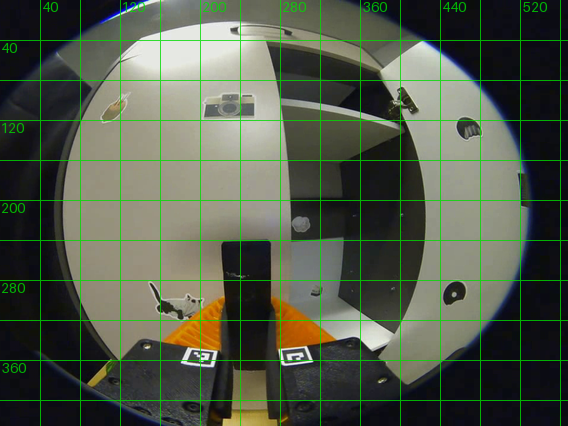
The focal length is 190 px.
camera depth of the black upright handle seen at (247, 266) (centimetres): 10.5
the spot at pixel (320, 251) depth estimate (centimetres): 46.5
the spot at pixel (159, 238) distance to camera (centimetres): 12.3
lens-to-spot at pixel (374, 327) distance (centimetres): 30.6
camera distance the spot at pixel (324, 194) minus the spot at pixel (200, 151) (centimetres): 33.4
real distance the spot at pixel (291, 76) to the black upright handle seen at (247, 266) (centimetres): 39.4
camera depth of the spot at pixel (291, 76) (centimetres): 28.8
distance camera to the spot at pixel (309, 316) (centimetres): 39.6
